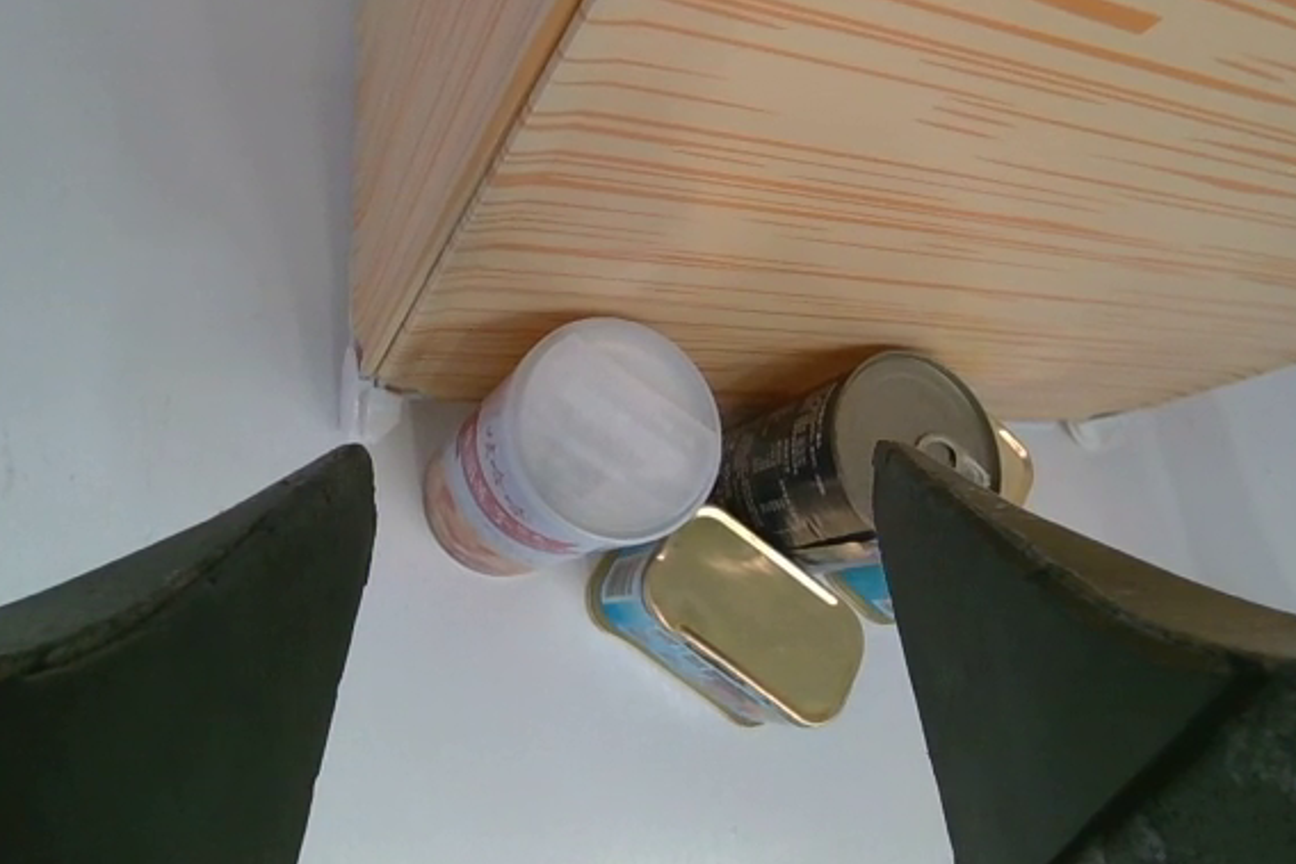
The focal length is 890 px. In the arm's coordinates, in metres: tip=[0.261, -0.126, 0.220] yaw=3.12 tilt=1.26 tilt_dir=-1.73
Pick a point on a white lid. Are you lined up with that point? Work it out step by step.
White lid: pixel (614, 416)
Going straight down, the gripper lands at: (398, 592)
Offset right in the image ≈ 0.036 m
Offset up in the image ≈ 0.038 m
Image right, in the arm's axes = (cos(yaw), sin(yaw)) = (cos(3.12), sin(3.12)) = (-1.000, 0.022)
Image up, in the arm's axes = (-sin(yaw), cos(yaw)) = (-0.022, -1.000)
Move = offset right · image right + offset up · image up = 0.036 · (-1.000, 0.022) + 0.038 · (-0.022, -1.000) = (-0.037, -0.037) m
New position = tip + move = (0.261, -0.126) + (-0.037, -0.037) = (0.224, -0.163) m
Length of the move = √((-0.037)² + (-0.037)²) = 0.052 m
Lined up (within 0.02 m)? 0.052 ≥ 0.02, so no
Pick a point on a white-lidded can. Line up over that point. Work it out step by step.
White-lidded can: pixel (589, 454)
Going straight down, the gripper lands at: (398, 592)
Offset right in the image ≈ 0.029 m
Offset up in the image ≈ 0.027 m
Image right, in the arm's axes = (cos(yaw), sin(yaw)) = (cos(3.12), sin(3.12)) = (-1.000, 0.022)
Image up, in the arm's axes = (-sin(yaw), cos(yaw)) = (-0.022, -1.000)
Move = offset right · image right + offset up · image up = 0.029 · (-1.000, 0.022) + 0.027 · (-0.022, -1.000) = (-0.030, -0.026) m
New position = tip + move = (0.261, -0.126) + (-0.030, -0.026) = (0.231, -0.152) m
Length of the move = √((-0.030)² + (-0.026)²) = 0.040 m
Lined up before moving (within 0.02 m)? 0.040 ≥ 0.02, so no
